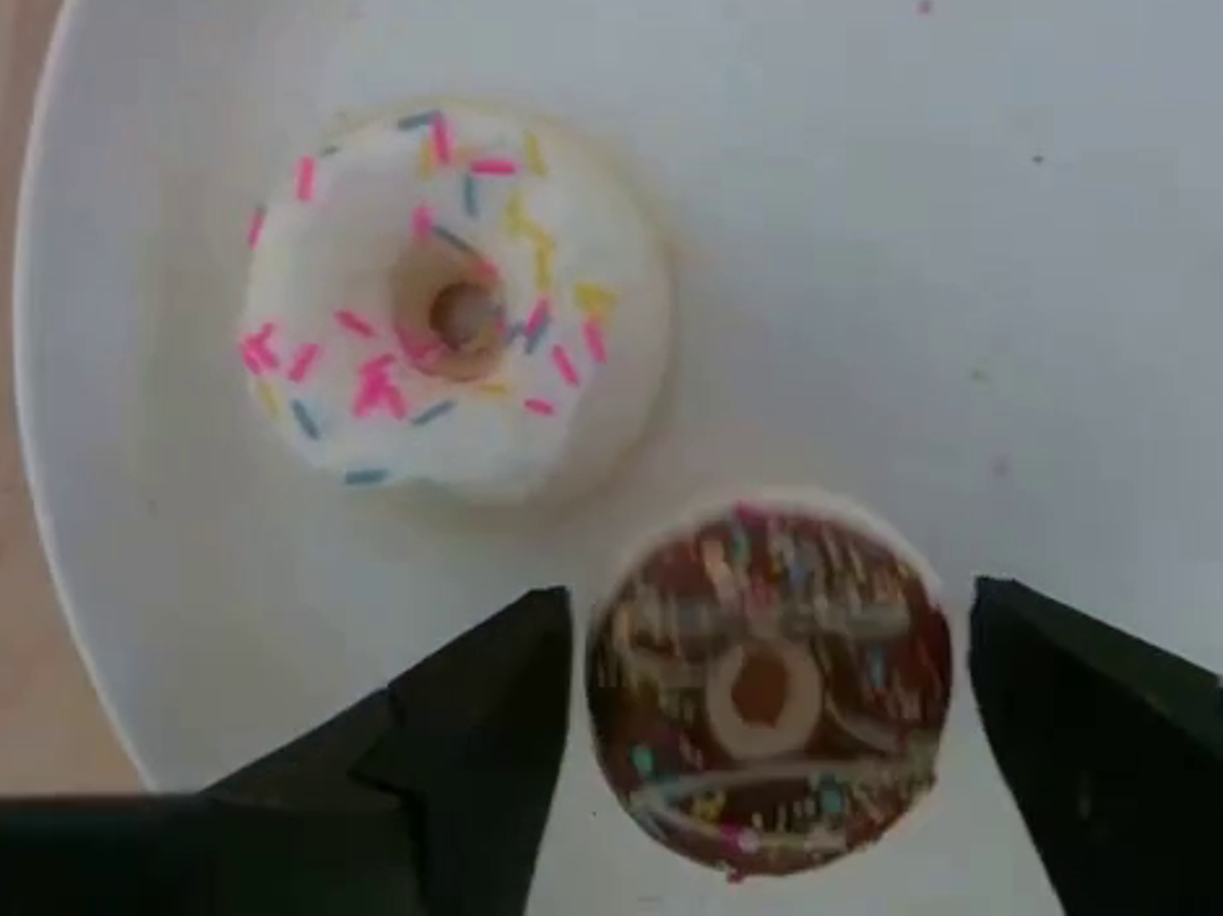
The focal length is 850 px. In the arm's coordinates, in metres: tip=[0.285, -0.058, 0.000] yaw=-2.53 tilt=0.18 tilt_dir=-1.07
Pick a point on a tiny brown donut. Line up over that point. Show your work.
Tiny brown donut: pixel (763, 688)
Where the gripper would land: (763, 602)
Error right in the image: about -0.002 m
Error up in the image: about -0.003 m
Image right, in the arm's axes = (cos(yaw), sin(yaw)) = (cos(-2.53), sin(-2.53)) = (-0.819, -0.574)
Image up, in the arm's axes = (-sin(yaw), cos(yaw)) = (0.574, -0.819)
Move = error right * image right + error up * image up = -0.002 * (-0.819, -0.574) + (-0.003) * (0.574, -0.819) = (0.000, 0.004) m
New position = tip + move = (0.285, -0.058) + (0.000, 0.004) = (0.285, -0.054) m
Distance to move = sqrt(0.000^2 + 0.004^2) = 0.004 m
Lined up before the move (within 0.02 m)? 0.004 < 0.02, so yes
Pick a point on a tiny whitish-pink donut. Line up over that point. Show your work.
Tiny whitish-pink donut: pixel (451, 303)
Where the gripper would land: (763, 602)
Error right in the image: about -0.035 m
Error up in the image: about 0.038 m
Image right, in the arm's axes = (cos(yaw), sin(yaw)) = (cos(-2.53), sin(-2.53)) = (-0.819, -0.574)
Image up, in the arm's axes = (-sin(yaw), cos(yaw)) = (0.574, -0.819)
Move = error right * image right + error up * image up = -0.035 * (-0.819, -0.574) + 0.038 * (0.574, -0.819) = (0.050, -0.011) m
New position = tip + move = (0.285, -0.058) + (0.050, -0.011) = (0.335, -0.069) m
Distance to move = sqrt(0.050^2 + (-0.011)^2) = 0.051 m
Lined up before the move (within 0.02 m)? 0.051 >= 0.02, so no
